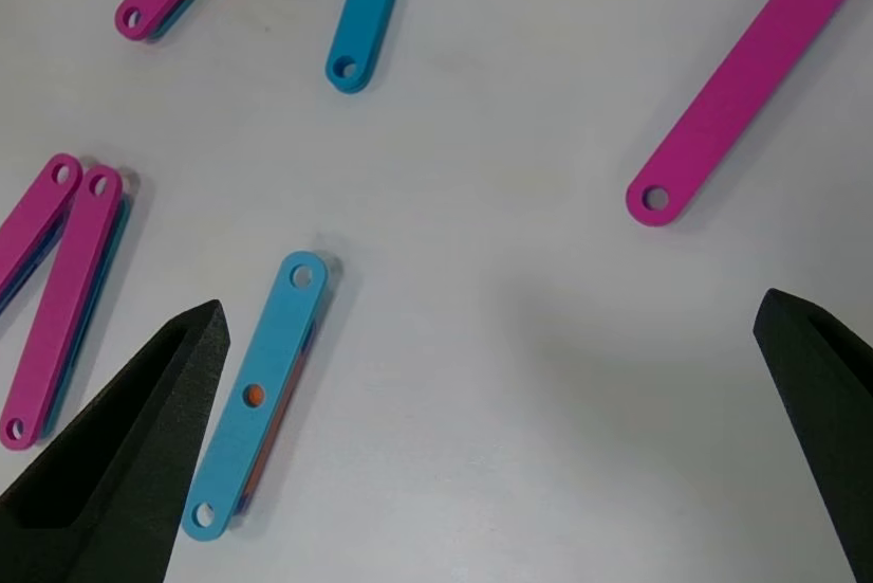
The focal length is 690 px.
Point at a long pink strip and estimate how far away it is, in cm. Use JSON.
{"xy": [93, 214], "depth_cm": 29.6}
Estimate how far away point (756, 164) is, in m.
0.241
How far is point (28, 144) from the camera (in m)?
0.326
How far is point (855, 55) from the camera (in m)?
0.236
